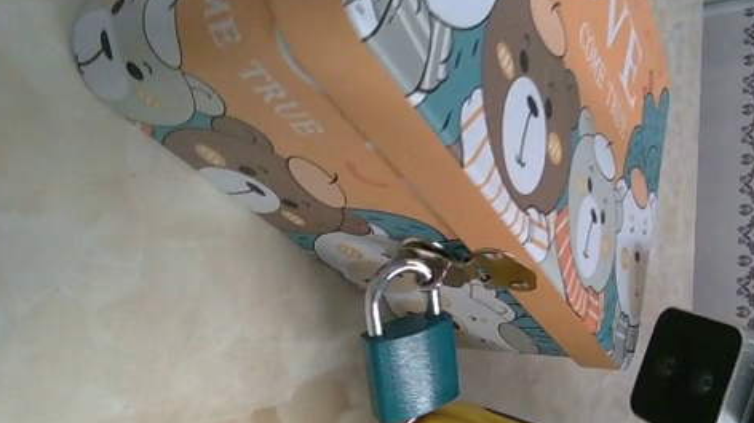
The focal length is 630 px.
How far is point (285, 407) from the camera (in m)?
0.178
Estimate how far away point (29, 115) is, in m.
0.119
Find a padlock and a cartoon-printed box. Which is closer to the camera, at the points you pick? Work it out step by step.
Padlock: pixel (408, 348), depth ~ 15.8 cm
Cartoon-printed box: pixel (387, 66), depth ~ 9.5 cm
Depths: 9.5 < 15.8
Answer: cartoon-printed box
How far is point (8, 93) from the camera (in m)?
0.116
